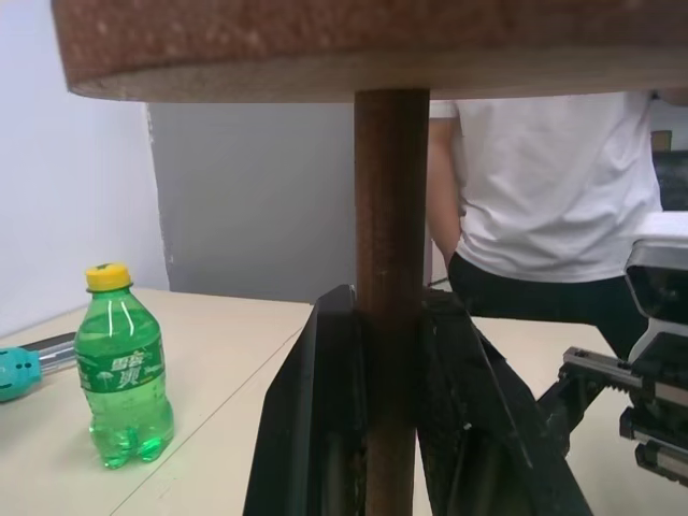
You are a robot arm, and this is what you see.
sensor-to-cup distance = Not in the image
the spot at 118,405 distance from lens = 13 inches
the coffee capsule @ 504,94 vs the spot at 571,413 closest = Not in this picture
distance from camera to the pole = 3 inches
less depth (the person @ 548,183 vs the spot at 542,91) = The spot at 542,91
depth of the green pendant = Not in view
